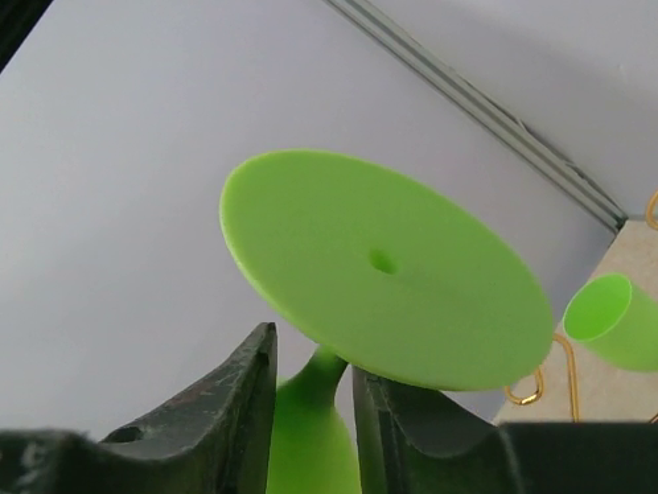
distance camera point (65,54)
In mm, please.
779 mm

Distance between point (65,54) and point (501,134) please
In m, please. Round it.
0.70 m

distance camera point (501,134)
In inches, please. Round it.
34 in

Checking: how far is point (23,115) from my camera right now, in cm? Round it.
78 cm

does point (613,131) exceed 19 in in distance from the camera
Yes

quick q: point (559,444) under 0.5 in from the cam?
No

